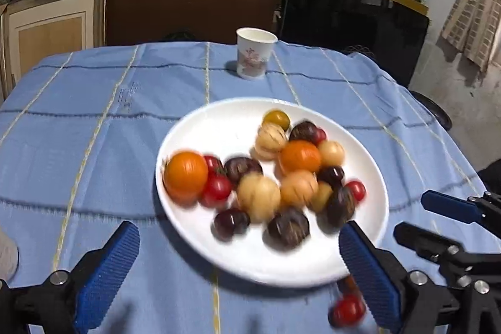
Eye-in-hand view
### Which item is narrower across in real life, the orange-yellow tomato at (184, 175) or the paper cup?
The orange-yellow tomato

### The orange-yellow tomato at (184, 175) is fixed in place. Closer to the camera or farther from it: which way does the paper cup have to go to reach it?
Closer

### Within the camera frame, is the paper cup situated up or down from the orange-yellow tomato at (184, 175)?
Up

